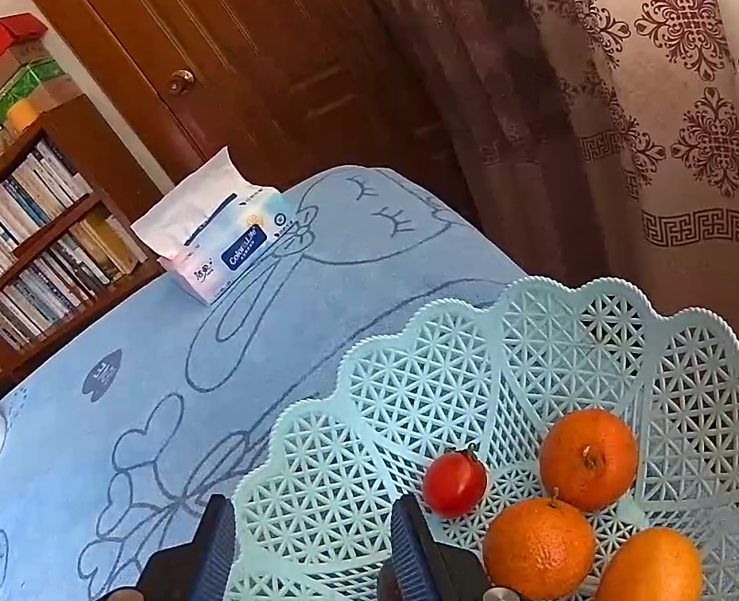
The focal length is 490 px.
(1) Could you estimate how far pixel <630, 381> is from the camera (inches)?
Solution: 7.1 in
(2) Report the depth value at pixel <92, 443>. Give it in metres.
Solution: 0.362 m
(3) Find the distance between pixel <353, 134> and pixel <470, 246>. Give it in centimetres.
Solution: 105.7 cm
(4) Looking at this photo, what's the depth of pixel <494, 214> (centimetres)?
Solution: 108.3 cm
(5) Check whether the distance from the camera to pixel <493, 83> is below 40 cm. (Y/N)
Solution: N
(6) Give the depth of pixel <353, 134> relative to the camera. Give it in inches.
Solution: 51.4 in
